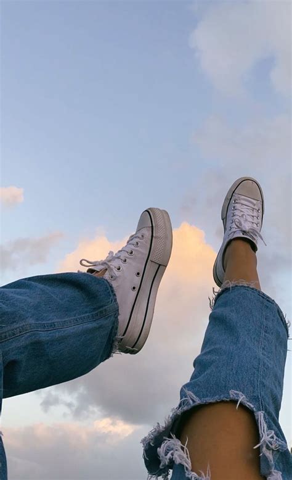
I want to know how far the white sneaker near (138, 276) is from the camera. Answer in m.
1.33m.

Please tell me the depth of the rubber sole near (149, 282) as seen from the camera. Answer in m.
1.35m.

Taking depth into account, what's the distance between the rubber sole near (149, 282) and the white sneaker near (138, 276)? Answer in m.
0.03m.

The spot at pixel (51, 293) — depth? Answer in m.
1.10m.

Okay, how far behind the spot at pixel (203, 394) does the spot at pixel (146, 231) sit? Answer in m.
0.41m.

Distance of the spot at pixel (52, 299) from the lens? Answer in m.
1.09m.

